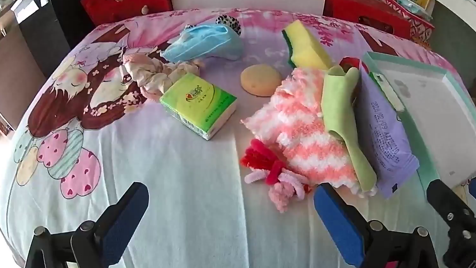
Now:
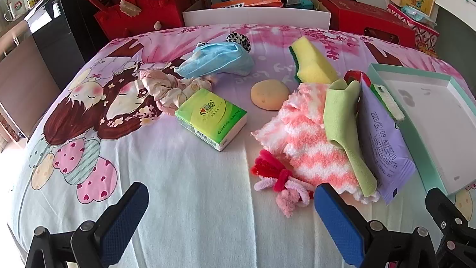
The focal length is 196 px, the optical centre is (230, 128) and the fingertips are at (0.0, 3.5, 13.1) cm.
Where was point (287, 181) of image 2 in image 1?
[281, 174]
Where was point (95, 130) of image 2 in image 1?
[78, 120]
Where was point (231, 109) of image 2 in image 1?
[220, 95]
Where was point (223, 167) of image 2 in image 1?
[210, 158]
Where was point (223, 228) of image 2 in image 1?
[212, 224]
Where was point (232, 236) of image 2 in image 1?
[221, 232]
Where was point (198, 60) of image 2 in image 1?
[185, 43]
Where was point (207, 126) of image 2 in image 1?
[194, 113]
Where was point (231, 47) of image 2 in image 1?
[220, 29]
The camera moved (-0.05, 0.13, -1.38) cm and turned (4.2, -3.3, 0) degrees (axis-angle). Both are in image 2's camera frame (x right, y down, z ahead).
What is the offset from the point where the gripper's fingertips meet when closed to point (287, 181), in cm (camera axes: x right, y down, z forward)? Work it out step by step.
Match in image 1: (281, 174)
Lens distortion: small
With the camera's turn undone = (281, 174) rotated by (-4.2, 3.3, 0) degrees = (294, 190)
Shift in y = 190 - 181 = 9 px, too small to triangulate
Depth by eye ~ 14.7 cm
Right of the camera ~ 4.6 cm
Down from the camera ~ 4.3 cm
Offset = (right, down, depth) - fingertips = (4.6, 4.3, 14.7) - (0.0, 3.5, 13.1) = (4.6, 0.8, 1.6) cm
Between the fingers? maybe
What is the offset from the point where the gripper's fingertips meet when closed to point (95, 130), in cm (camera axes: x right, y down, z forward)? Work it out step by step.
Match in image 1: (78, 120)
Lens distortion: too large to triangulate
Depth by eye ~ 24.0 cm
Right of the camera ~ -19.9 cm
Down from the camera ~ 0.4 cm
Offset = (right, down, depth) - fingertips = (-19.9, 0.4, 24.0) - (0.0, 3.5, 13.1) = (-19.9, -3.1, 10.9) cm
Between the fingers? no
